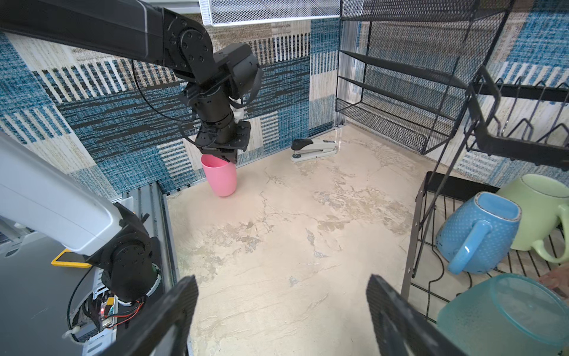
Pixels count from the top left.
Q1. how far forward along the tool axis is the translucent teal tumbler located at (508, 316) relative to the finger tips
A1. 5.3 cm

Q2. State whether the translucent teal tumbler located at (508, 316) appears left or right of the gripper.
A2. right

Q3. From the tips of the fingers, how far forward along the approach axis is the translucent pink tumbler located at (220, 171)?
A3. 35.8 cm

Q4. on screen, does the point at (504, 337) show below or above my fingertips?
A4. below

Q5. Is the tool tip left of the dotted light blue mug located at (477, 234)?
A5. yes

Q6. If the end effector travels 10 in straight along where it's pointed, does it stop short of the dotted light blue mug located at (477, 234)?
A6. no

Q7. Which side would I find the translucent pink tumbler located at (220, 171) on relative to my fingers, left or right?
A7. left

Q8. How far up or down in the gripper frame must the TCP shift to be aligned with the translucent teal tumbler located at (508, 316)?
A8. down 10.8 cm

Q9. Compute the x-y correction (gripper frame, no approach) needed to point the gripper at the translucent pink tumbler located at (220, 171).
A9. left 14.5 cm; down 11.1 cm

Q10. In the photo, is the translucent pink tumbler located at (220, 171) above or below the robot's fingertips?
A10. above

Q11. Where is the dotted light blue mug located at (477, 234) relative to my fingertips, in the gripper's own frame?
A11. right 28.0 cm; down 11.0 cm; forward 16.2 cm

